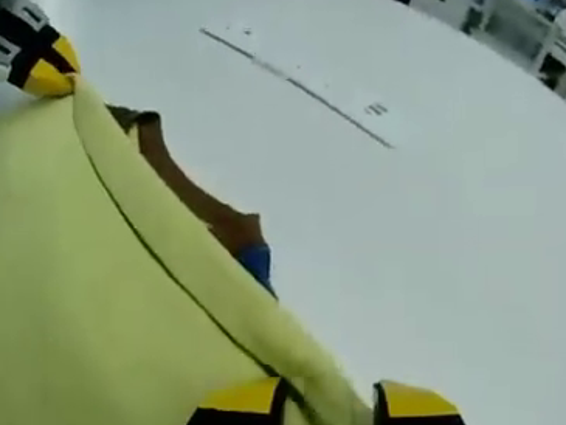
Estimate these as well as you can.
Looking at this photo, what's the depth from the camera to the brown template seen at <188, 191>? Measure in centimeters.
18.0 centimeters

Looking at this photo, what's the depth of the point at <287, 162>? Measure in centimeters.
21.5 centimeters

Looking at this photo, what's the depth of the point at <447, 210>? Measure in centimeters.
20.6 centimeters

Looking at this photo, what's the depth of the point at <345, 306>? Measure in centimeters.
15.2 centimeters

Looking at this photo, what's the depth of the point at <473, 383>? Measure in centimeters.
12.8 centimeters

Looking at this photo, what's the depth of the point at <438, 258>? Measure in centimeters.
17.8 centimeters

